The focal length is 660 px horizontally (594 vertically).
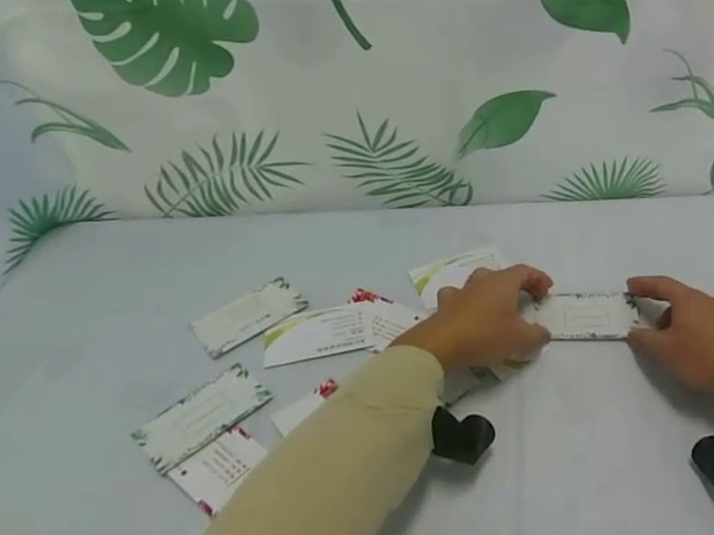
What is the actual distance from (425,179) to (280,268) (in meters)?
0.174

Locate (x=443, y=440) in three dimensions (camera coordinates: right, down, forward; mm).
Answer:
(59, 127, 465)

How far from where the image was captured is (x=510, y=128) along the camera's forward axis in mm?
621

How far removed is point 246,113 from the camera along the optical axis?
66.8cm

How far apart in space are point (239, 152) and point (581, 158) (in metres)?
0.348

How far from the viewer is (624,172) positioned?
65.0 cm

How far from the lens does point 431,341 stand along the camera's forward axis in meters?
0.471

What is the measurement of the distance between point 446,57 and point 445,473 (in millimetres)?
375

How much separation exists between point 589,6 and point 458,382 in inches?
14.06

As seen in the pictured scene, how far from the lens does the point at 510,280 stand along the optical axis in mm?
526

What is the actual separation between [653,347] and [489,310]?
13.3 centimetres

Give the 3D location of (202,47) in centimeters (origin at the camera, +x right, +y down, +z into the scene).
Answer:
(-13.7, -21.8, 61.4)

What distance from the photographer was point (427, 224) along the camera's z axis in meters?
0.698

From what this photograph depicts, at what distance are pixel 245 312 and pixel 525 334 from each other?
10.06 inches

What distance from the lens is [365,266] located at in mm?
659

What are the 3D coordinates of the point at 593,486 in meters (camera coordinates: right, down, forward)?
(0.165, 0.170, 0.469)

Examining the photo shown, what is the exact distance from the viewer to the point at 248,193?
0.747 meters

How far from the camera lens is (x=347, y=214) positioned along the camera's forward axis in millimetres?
745
